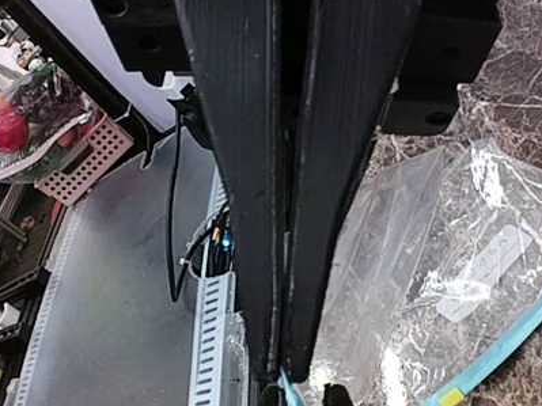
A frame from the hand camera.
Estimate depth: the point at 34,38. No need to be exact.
The camera is 64cm from the point at 34,38.
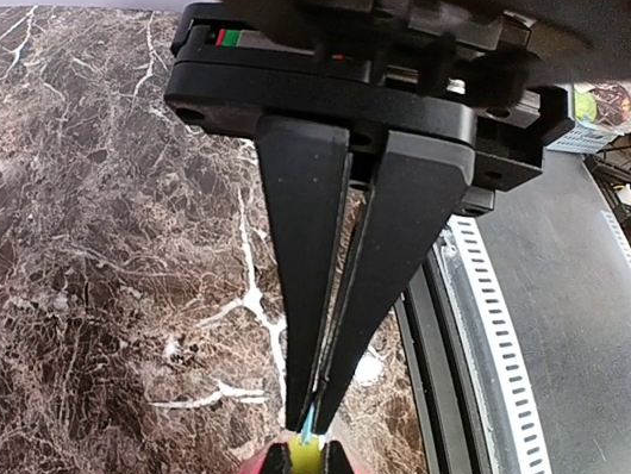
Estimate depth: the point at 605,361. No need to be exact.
The camera is 37cm from the point at 605,361.
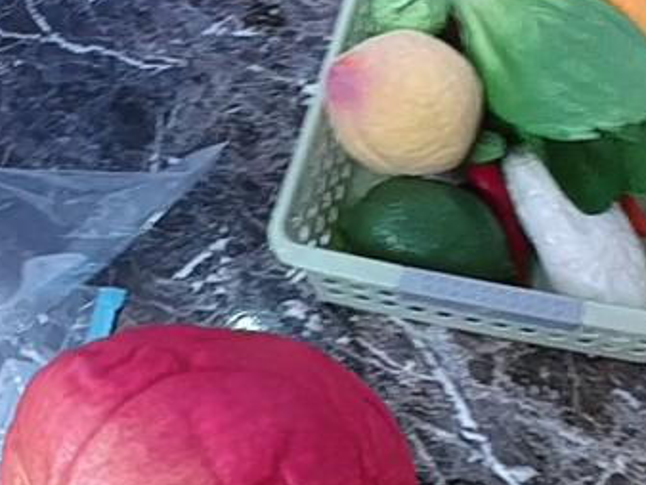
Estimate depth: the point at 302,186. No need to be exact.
The camera is 32cm from the point at 302,186.
